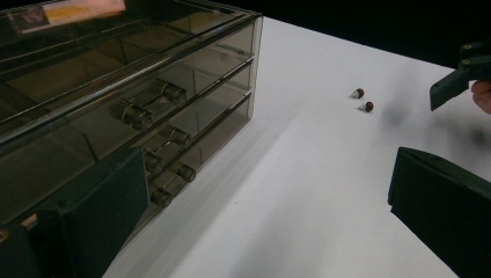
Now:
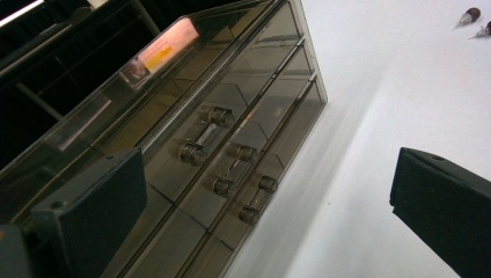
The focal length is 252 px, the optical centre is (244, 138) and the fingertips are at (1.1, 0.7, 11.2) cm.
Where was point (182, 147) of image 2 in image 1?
[129, 108]
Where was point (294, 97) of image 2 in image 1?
[227, 106]
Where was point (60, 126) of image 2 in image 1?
out of view
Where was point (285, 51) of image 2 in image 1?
[234, 63]
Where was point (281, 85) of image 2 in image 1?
[220, 91]
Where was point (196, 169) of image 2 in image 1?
[135, 133]
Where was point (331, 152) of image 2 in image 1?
[246, 161]
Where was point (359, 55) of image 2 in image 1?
[283, 90]
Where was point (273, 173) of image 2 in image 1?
[192, 165]
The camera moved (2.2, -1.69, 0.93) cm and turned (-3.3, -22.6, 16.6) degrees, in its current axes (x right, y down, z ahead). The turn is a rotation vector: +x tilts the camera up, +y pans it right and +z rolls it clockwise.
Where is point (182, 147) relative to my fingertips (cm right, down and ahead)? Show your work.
In image 1: (129, 108)
Lens distortion: small
Corrected for the turn = (129, 108) rotated by (3.3, 22.6, -16.6) degrees = (229, 114)
Parallax in x = 229 − 182 = 47 px
Pixels from centre = 229 − 244 = -15 px
Depth = (focal length × move right − pixels from centre × move ahead) ÷ parallax = (252 × 2.2 − (-15) × 0.93) ÷ 47 = (554.4 − (-13.95)) ÷ 47 = 568.35 ÷ 47 = 12.1 cm
Right of the camera = (x − centre x) × depth ÷ focal length = (182 − 244) × 12.1 ÷ 252 = -3.0 cm
Down from the camera = (y − centre y) × depth ÷ focal length = (147 − 138) × 12.1 ÷ 252 = 0.4 cm
From the fingertips = (right, down, depth) − fingertips = (-3.0, 0.4, 12.1) − (1.1, 0.7, 11.2) = (-4.1, -0.3, 0.9) cm
Between the fingers? maybe
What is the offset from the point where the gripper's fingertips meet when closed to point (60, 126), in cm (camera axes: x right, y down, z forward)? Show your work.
In image 1: out of view, so can't triangulate
Depth by eye ≈ 21.3 cm
Right of the camera = (x − centre x) × depth ÷ focal length = (60 − 244) × 21.3 ÷ 252 = -15.6 cm
Down from the camera = (y − centre y) × depth ÷ focal length = (126 − 138) × 21.3 ÷ 252 = -1.0 cm
From the fingertips = (right, down, depth) − fingertips = (-15.6, -1.0, 21.3) − (1.1, 0.7, 11.2) = (-16.7, -1.7, 10.1) cm
Between the fingers? no
